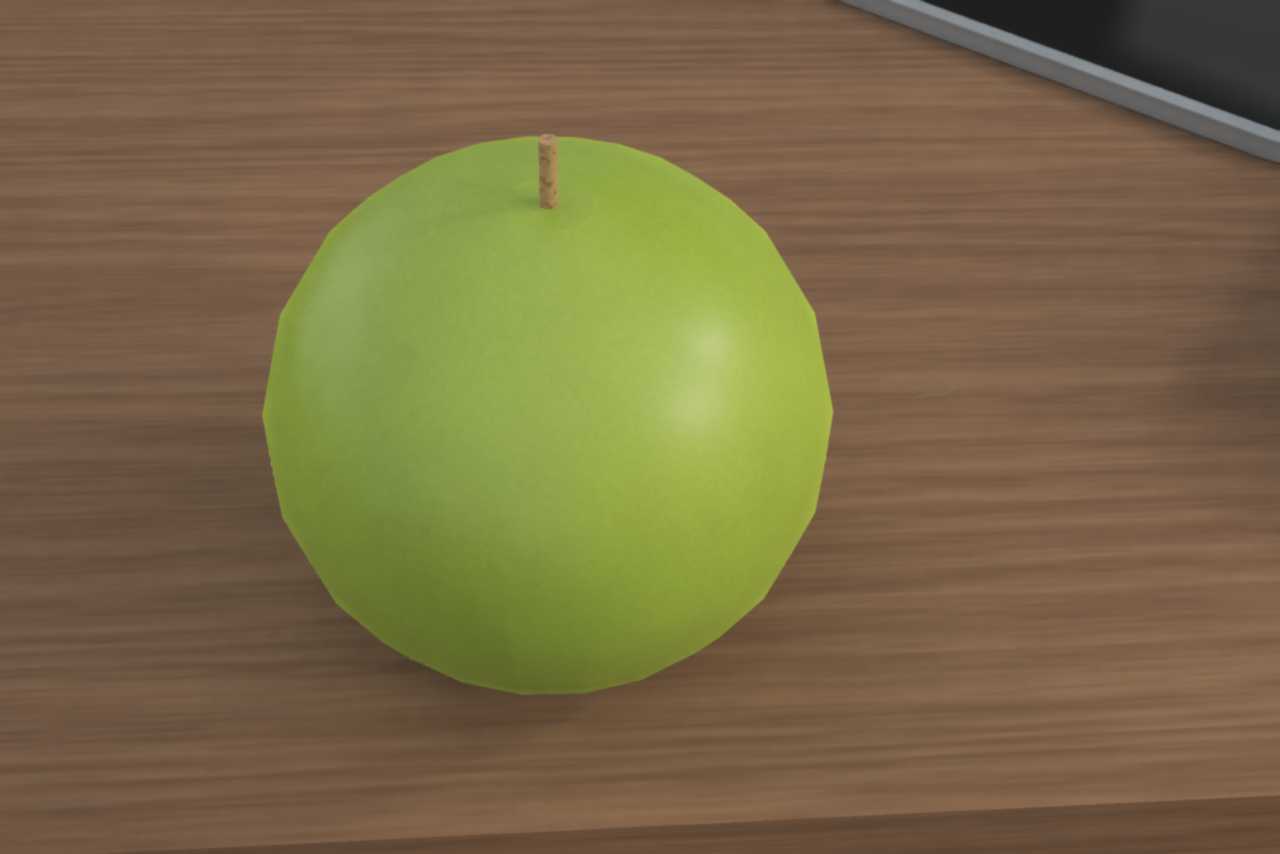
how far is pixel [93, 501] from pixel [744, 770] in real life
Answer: 4.8 inches
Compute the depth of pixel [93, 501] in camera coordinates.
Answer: 11.0 inches
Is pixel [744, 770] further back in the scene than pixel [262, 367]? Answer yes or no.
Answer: no
